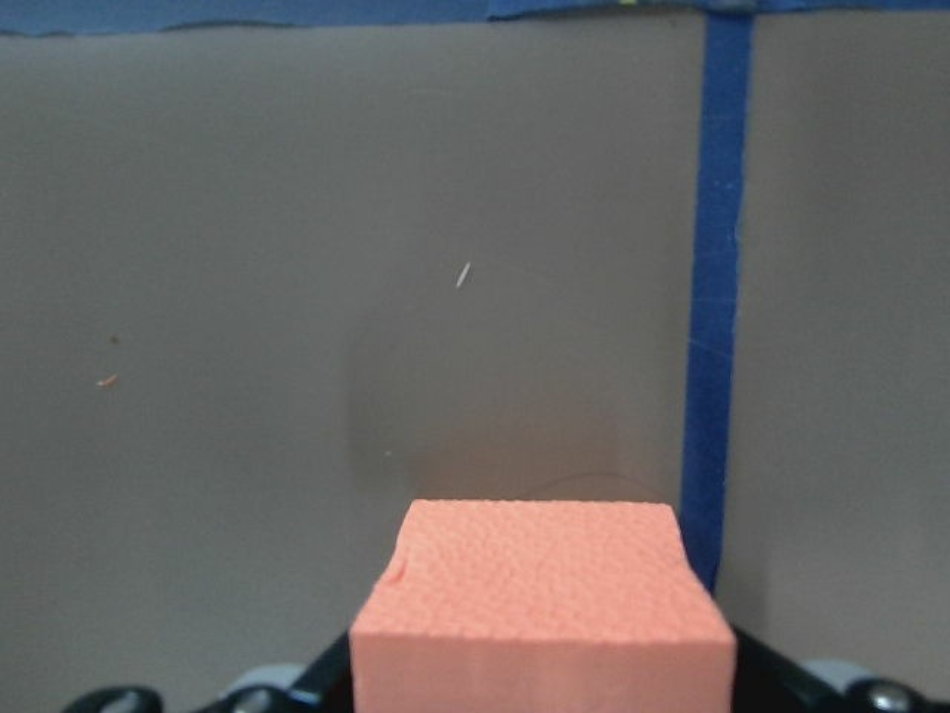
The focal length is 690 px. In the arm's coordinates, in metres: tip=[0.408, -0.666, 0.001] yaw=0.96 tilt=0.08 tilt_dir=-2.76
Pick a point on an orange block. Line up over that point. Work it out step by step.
Orange block: at (506, 608)
Spot straight below the gripper: (529, 604)
Error right in the picture ~ -0.003 m
Error up in the picture ~ 0.020 m
Picture right, in the arm's axes = (cos(yaw), sin(yaw)) = (cos(0.96), sin(0.96)) = (0.574, 0.819)
Picture up, in the arm's axes = (-sin(yaw), cos(yaw)) = (-0.819, 0.574)
Move = error right * picture right + error up * picture up = -0.003 * (0.574, 0.819) + 0.020 * (-0.819, 0.574) = (-0.018, 0.009) m
Target = tip + move = (0.408, -0.666) + (-0.018, 0.009) = (0.390, -0.657) m
Distance to move = sqrt((-0.018)**2 + 0.009**2) = 0.02012 m
Lined up already (within 0.02 m)? 0.02012 >= 0.02, so no
